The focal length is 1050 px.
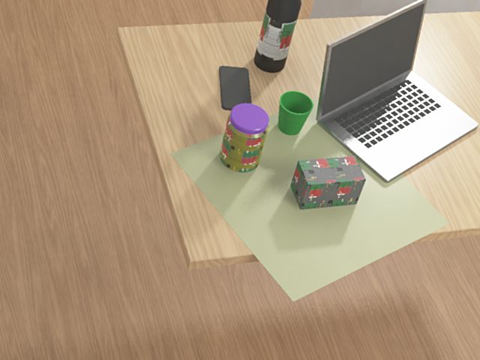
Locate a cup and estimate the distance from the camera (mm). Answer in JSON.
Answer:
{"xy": [293, 112], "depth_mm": 2375}

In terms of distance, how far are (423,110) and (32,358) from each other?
1.12 meters

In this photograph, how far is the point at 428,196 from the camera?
2.30 m

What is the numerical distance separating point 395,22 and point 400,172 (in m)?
0.35

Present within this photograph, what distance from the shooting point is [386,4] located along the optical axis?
10.836ft

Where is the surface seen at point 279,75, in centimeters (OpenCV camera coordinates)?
(9.3, -24.7, 249.0)

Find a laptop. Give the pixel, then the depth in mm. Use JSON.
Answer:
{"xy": [386, 97], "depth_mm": 2483}

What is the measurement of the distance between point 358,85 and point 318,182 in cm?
36.8

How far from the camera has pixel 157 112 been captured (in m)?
2.33

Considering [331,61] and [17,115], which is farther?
[17,115]

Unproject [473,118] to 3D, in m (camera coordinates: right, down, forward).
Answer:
(0.556, -0.147, 2.509)

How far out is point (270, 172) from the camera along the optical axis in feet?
7.44

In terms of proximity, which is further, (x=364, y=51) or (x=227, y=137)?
(x=364, y=51)

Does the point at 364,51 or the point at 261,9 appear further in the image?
the point at 261,9

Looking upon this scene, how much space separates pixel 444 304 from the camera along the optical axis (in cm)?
294.5

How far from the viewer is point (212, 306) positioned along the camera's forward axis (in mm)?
2799

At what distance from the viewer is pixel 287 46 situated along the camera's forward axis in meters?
2.45

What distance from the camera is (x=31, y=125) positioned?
3.13 meters

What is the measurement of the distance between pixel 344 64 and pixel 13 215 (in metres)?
1.08
